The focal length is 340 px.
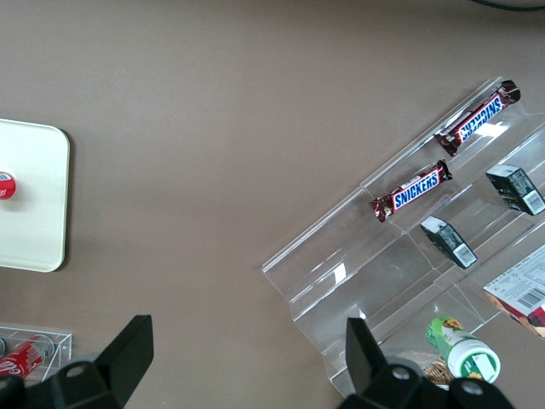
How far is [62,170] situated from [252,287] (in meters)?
0.39

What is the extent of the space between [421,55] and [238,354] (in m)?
0.62

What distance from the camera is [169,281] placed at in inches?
24.54

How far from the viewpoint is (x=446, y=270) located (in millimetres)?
555

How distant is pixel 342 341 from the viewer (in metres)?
0.62

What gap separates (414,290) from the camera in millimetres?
614

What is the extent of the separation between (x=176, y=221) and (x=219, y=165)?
4.99 inches

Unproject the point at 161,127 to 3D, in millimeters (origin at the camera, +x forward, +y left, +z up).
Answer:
(587, 202, 129)

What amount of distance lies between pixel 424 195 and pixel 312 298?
0.26m

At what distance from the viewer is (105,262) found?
0.62 meters

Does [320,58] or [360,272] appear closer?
[320,58]

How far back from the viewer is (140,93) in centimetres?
57.9

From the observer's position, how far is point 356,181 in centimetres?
59.9

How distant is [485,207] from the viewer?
0.60 meters

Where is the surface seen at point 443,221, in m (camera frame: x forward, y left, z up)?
(0.480, -0.234, -0.028)

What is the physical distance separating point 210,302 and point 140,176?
260mm

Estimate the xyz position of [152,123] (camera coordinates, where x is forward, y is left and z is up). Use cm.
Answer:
(58.6, 21.6, 13.5)

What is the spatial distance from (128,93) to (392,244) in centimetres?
52.8

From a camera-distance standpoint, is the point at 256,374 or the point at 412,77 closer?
the point at 412,77

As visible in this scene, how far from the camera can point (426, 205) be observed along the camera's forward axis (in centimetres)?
57.2
